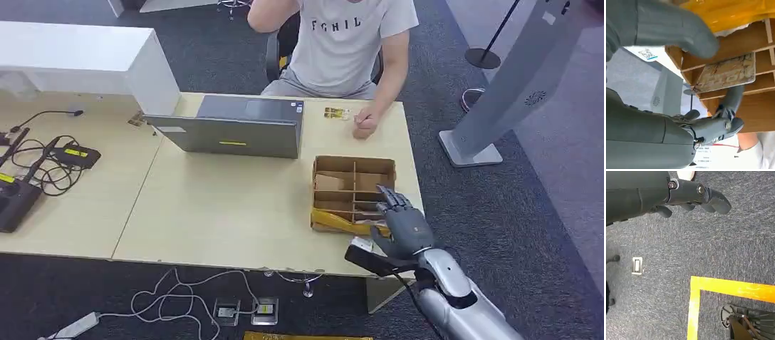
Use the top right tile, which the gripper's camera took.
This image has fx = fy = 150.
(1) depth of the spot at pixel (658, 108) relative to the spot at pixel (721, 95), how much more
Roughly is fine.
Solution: 113 centimetres
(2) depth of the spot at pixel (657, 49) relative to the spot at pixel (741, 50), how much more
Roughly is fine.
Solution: 9 centimetres
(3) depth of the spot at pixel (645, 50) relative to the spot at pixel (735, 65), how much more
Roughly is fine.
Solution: 10 centimetres
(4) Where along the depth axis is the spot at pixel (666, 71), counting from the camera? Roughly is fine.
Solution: 140 centimetres
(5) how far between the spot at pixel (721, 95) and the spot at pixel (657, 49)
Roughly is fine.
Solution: 12 centimetres
